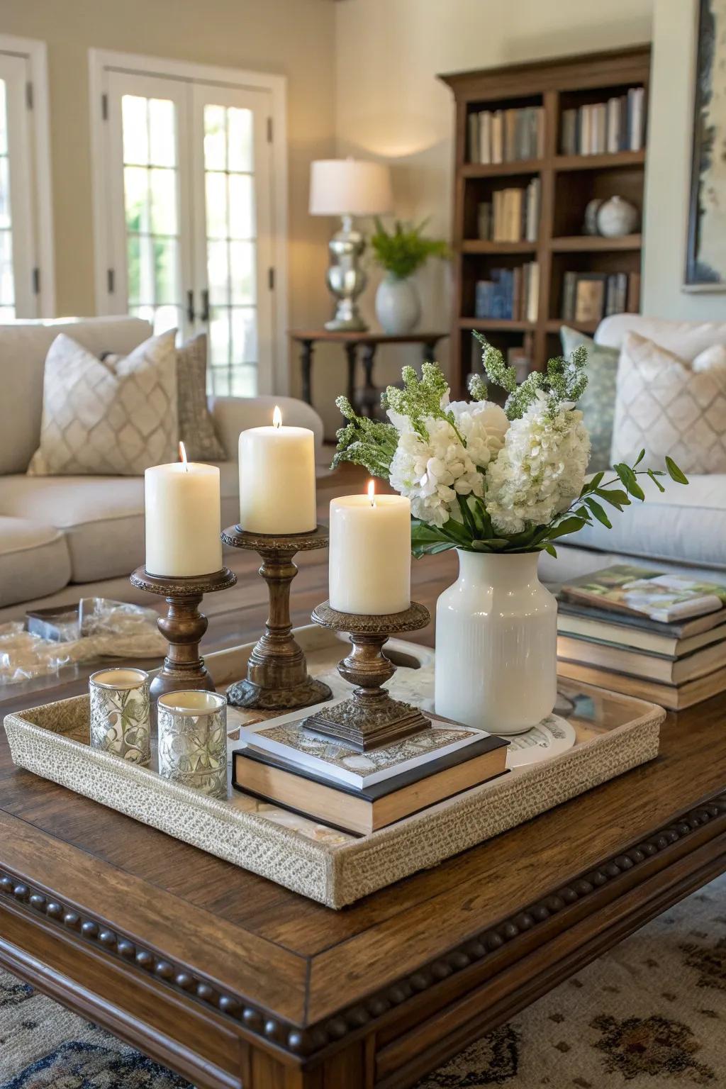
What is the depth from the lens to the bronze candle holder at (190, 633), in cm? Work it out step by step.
Edges: (153, 576), (154, 701)
True size across the view: about 14.8 cm
Size in the image = sqrt((154 - 153)^2 + (701 - 576)^2) = 125 px
Focal length: about 1160 px
Distance = focal length * true size / size in the image = 1160 * 14.8 / 125 = 137.3 cm
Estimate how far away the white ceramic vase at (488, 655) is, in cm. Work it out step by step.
Edges: (499, 554), (497, 735)
True size across the view: about 21.5 cm
Size in the image = sqrt((499 - 497)^2 + (735 - 554)^2) = 181 px
Distance = focal length * true size / size in the image = 1160 * 21.5 / 181 = 137.8 cm
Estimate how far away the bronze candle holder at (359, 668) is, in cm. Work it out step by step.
Edges: (367, 615), (367, 751)
True size across the view: about 14.1 cm
Size in the image = 751 - 615 = 136 px
Distance = focal length * true size / size in the image = 1160 * 14.1 / 136 = 120.3 cm
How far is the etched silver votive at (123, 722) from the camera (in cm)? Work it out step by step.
Edges: (124, 668), (126, 760)
True size across the view: about 10.3 cm
Size in the image = sqrt((126 - 124)^2 + (760 - 668)^2) = 92 px
Distance = focal length * true size / size in the image = 1160 * 10.3 / 92 = 129.9 cm
